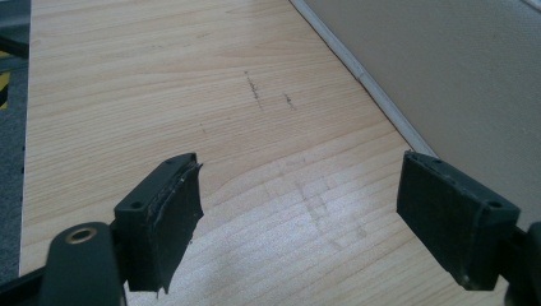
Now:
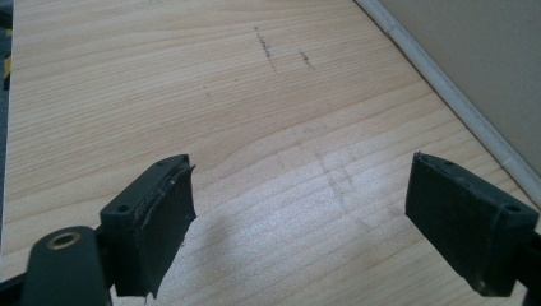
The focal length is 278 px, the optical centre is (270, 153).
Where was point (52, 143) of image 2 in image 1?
[66, 173]
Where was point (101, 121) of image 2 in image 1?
[109, 154]
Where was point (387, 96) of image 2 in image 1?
[357, 133]
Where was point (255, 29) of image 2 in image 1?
[245, 73]
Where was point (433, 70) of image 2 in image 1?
[394, 112]
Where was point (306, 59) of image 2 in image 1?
[289, 100]
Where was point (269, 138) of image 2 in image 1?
[257, 170]
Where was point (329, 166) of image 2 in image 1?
[308, 194]
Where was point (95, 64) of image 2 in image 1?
[103, 102]
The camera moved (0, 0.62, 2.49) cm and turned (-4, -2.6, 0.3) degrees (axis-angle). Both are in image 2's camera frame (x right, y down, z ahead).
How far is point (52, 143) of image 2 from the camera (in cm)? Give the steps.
In image 1: (66, 173)
Lens distortion: small
With the camera's turn undone = (66, 173) rotated by (4, 2.6, -0.3) degrees = (85, 154)
Disparity in x = 85 − 52 = 33 px
Pixels from centre = 85 − 270 = -185 px
Depth = (focal length × move right − pixels from centre × move ahead) / disparity = (278 × 0 − (-185) × 2.49) / 33 = (0 − (-460.65)) / 33 = 460.65 / 33 = 14.0 cm
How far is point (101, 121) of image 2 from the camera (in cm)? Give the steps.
In image 1: (109, 154)
Lens distortion: small
With the camera's turn undone = (109, 154) rotated by (4, 2.6, -0.3) degrees = (125, 136)
Disparity in x = 125 − 101 = 24 px
Pixels from centre = 125 − 270 = -145 px
Depth = (focal length × move right − pixels from centre × move ahead) / disparity = (278 × 0 − (-145) × 2.49) / 24 = (0 − (-361.05)) / 24 = 361.05 / 24 = 15.0 cm
